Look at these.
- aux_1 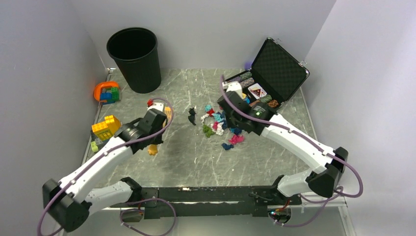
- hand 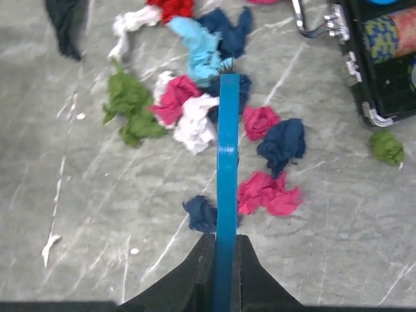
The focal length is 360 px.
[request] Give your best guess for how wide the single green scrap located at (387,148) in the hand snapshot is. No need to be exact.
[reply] Around 4 centimeters
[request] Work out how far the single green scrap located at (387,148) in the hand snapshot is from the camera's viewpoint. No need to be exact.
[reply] Around 36 centimeters
